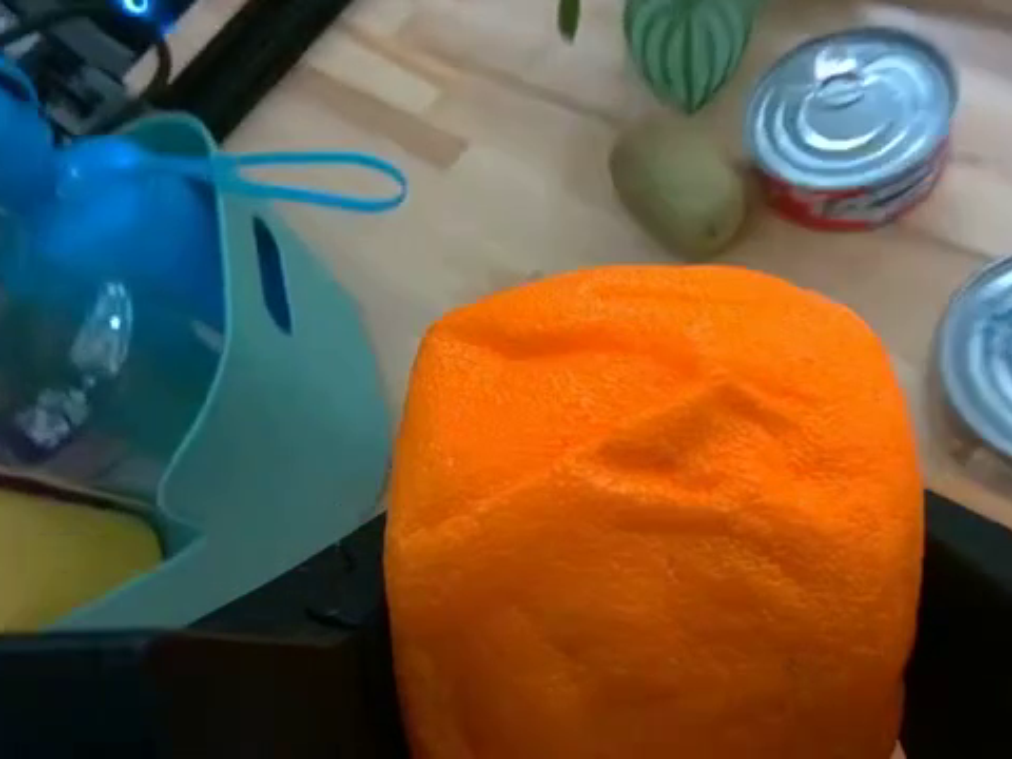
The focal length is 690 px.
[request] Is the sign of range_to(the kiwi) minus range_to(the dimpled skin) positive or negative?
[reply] Positive
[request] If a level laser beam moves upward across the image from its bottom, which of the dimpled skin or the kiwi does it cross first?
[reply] The dimpled skin
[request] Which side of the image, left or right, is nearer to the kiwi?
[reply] Right
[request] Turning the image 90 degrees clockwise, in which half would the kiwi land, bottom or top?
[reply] Bottom
